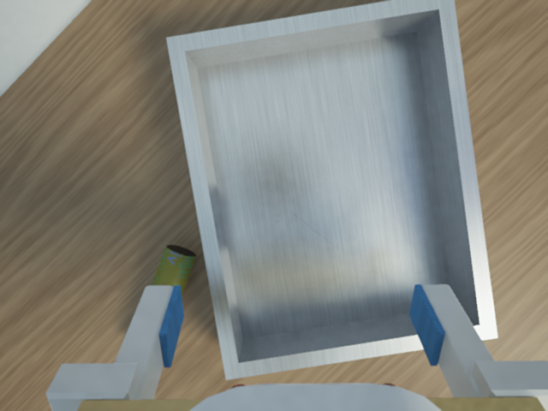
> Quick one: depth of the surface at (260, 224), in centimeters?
19.4 centimeters, roughly.
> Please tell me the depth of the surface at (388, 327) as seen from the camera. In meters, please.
About 0.184 meters from the camera.
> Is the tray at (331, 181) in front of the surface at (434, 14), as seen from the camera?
No
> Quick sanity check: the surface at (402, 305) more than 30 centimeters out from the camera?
No
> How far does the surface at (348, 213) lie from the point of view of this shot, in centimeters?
Roughly 19.4 centimeters.
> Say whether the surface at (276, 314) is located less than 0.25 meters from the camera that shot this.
Yes
